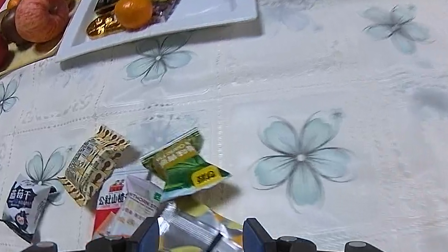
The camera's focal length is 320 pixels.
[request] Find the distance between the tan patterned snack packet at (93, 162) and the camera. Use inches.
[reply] 10.0
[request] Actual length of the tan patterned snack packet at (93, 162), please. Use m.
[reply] 0.070
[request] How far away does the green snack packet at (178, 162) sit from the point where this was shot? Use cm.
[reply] 22.5
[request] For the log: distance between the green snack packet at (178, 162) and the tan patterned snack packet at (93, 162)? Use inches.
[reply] 3.1
